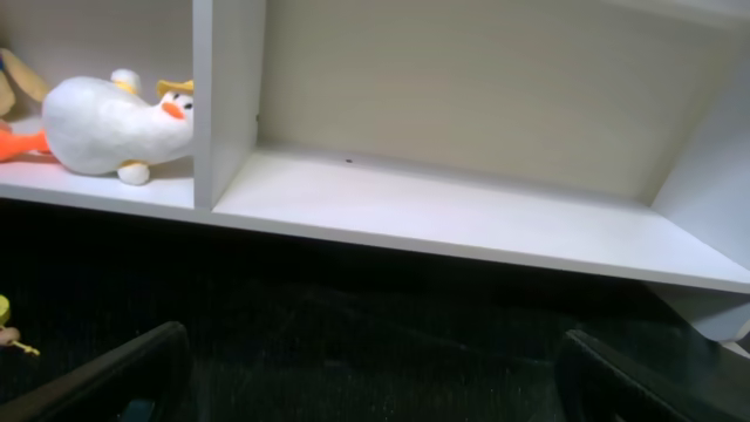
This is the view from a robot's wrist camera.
Operator: Relative to the gripper, how far over to the left or right is the white duck plush? No need to be exact.
Robot: Left by 20 cm.
Operator: How far does the arm still need to advance before the fingertips are even with the white duck plush? No need to be exact.
Robot: Roughly 19 cm.
